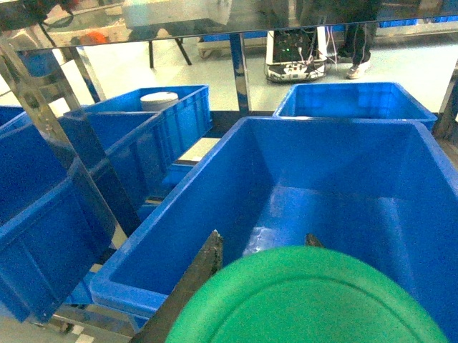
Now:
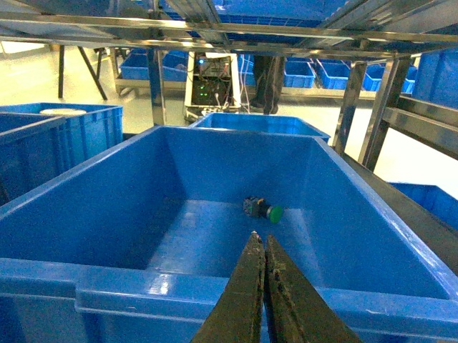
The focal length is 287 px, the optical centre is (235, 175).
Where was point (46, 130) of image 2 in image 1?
[149, 129]
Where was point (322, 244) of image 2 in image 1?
[418, 248]
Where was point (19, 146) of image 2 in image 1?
[132, 147]
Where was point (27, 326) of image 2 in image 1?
hidden
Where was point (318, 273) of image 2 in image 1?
[412, 278]
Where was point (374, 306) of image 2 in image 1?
out of view
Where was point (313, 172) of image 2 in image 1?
[412, 164]
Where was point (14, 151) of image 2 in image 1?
[129, 153]
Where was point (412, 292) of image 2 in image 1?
out of view
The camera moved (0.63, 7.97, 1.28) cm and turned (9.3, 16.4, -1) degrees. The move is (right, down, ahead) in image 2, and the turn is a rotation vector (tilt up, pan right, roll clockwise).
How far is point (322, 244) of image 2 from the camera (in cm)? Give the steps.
In image 1: (418, 248)
Lens distortion: small
With the camera's turn undone = (418, 248) rotated by (-9.3, -16.4, 1) degrees = (323, 290)
Shift in y = 290 - 244 = 46 px
Pixels from centre = 290 - 175 = 115 px
Depth = (focal length * move down - pixels from centre * move ahead) / shift = (287 * 7.97 - 115 * 1.28) / 46 = (2287.39 - 147.2) / 46 = 2140.19 / 46 = 46.5 cm
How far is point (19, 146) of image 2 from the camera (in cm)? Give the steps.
In image 1: (132, 147)
Lens distortion: small
With the camera's turn undone = (132, 147) rotated by (-9.3, -16.4, 1) degrees = (26, 190)
Shift in y = 190 - 146 = 44 px
Pixels from centre = 190 - 175 = 15 px
Depth = (focal length * move down - pixels from centre * move ahead) / shift = (287 * 7.97 - 15 * 1.28) / 44 = (2287.39 - 19.2) / 44 = 2268.19 / 44 = 51.5 cm
